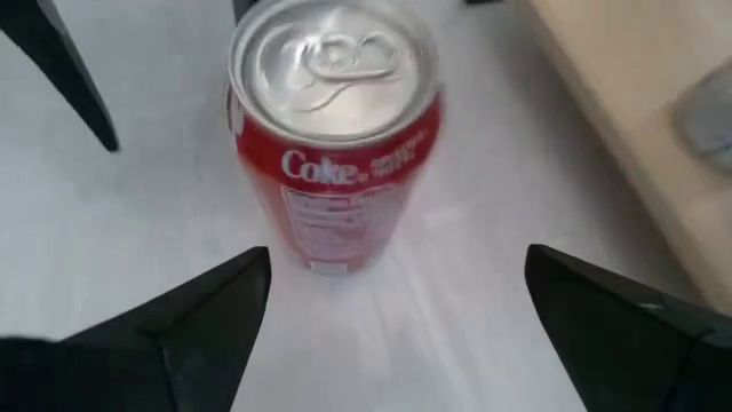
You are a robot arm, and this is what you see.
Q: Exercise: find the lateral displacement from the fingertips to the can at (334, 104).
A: 0.018 m left
